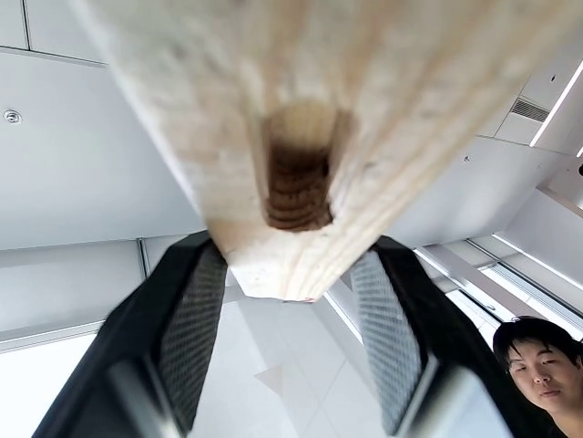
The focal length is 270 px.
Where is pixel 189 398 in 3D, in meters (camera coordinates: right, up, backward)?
(-0.024, -0.041, -0.066)

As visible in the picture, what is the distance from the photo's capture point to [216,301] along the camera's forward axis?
0.086m

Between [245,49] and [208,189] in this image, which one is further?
[208,189]

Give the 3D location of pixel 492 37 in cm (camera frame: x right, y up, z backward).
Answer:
(2.2, 2.0, -3.0)

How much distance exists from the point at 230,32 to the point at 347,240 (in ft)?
0.154

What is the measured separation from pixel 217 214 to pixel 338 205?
1.05 inches

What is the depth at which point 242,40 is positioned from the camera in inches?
1.25

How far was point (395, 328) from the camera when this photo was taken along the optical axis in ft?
0.206

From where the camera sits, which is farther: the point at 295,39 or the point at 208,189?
the point at 208,189

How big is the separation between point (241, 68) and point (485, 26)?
0.089 ft

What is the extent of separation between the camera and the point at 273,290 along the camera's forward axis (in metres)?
0.108

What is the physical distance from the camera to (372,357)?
0.262ft

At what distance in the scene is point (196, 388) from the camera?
71 mm

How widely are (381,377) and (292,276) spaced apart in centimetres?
3.7

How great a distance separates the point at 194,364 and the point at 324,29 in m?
0.074

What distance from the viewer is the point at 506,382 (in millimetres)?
47

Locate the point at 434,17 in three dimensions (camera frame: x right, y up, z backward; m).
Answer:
(0.015, 0.021, -0.028)

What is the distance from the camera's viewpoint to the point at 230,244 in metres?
0.073

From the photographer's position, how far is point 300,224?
0.060 metres

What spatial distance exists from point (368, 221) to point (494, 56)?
3.4 cm

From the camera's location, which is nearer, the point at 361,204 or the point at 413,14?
the point at 413,14
